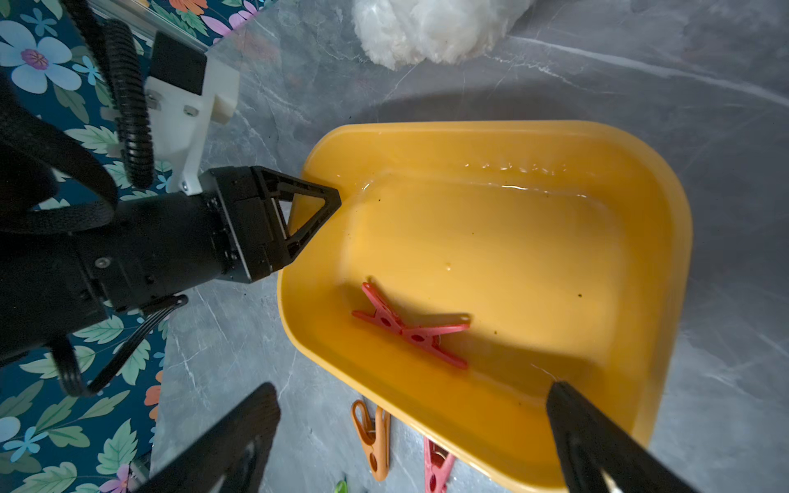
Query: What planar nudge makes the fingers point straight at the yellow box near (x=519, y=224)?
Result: Roughly 7.9 centimetres to the right and 1.1 centimetres up.
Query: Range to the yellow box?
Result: I'd say 19.3 centimetres.
